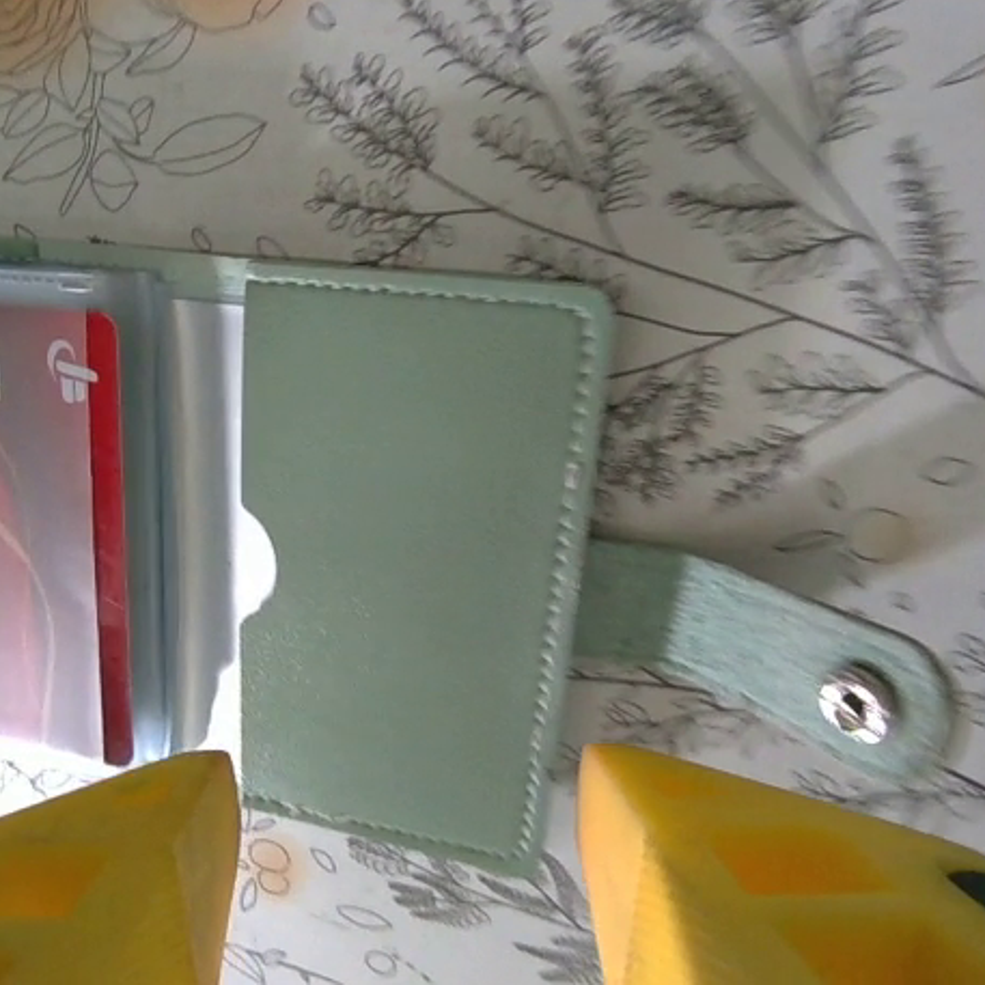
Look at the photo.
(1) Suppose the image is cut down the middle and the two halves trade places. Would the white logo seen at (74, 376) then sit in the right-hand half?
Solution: yes
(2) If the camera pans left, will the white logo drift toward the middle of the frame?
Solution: yes
